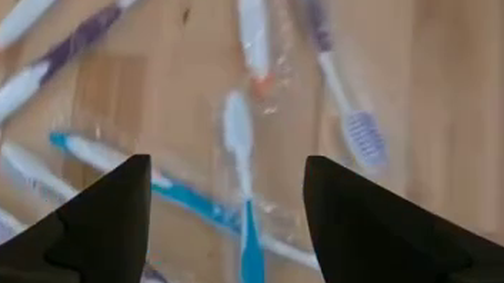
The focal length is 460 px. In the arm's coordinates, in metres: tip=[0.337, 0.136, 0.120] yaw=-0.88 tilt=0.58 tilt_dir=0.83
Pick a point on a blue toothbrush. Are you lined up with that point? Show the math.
Blue toothbrush: at (249, 232)
Spot straight below the gripper: (230, 186)
Offset right in the picture ≈ 0.009 m
Offset up in the picture ≈ -0.022 m
Picture right, in the arm's axes = (cos(yaw), sin(yaw)) = (cos(-0.88), sin(-0.88)) = (0.637, -0.771)
Picture up, in the arm's axes = (-sin(yaw), cos(yaw)) = (0.771, 0.637)
Move = offset right × picture right + offset up × picture up = 0.009 × (0.637, -0.771) + (-0.022) × (0.771, 0.637) = (-0.011, -0.021) m
Target = tip + move = (0.337, 0.136) + (-0.011, -0.021) = (0.326, 0.115) m
Length of the move = √((-0.011)² + (-0.021)²) = 0.024 m
Lined up (within 0.02 m)? 0.024 ≥ 0.02, so no
